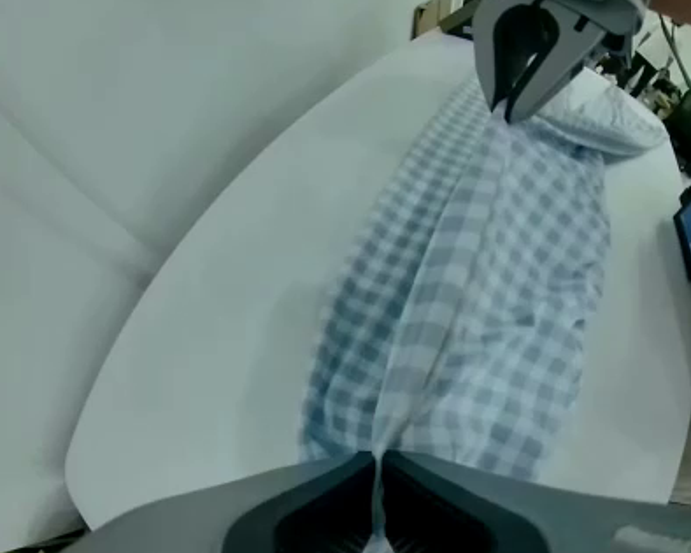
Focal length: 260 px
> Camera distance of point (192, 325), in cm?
22.6 centimetres, roughly.
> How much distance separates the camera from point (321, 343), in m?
Roughly 0.193 metres from the viewpoint.
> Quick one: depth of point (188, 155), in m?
About 0.297 metres from the camera.
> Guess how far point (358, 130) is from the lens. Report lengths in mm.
Close to 317 millimetres.
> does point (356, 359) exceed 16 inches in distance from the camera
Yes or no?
no
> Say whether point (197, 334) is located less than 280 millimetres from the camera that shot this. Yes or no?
yes
